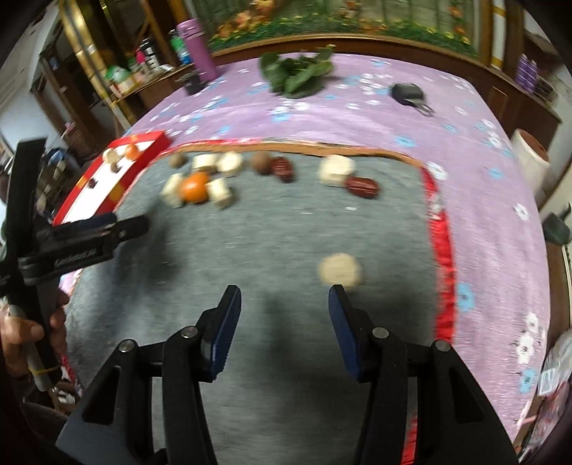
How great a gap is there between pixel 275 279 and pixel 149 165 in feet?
0.93

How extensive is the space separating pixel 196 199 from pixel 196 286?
0.289 ft

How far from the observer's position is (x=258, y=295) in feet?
0.52

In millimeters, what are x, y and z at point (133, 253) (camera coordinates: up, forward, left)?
(-19, 206, 170)

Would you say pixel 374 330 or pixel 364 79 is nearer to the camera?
pixel 374 330

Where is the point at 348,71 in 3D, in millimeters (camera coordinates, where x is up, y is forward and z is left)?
(354, 360, -139)

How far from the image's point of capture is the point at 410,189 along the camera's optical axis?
17.0cm

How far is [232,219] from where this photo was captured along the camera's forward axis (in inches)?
7.87

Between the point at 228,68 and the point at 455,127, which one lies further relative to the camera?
the point at 228,68

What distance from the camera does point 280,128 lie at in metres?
0.27

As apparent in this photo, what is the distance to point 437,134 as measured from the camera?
21.6 centimetres

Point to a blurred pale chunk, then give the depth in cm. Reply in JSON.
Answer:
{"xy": [340, 269], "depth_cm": 14.0}

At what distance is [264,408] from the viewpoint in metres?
0.11

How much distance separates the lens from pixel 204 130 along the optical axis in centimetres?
32.2

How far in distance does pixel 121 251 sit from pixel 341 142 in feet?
0.94

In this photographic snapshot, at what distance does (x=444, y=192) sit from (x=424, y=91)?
0.26 meters

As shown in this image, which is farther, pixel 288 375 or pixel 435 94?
pixel 435 94

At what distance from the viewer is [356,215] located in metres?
0.17
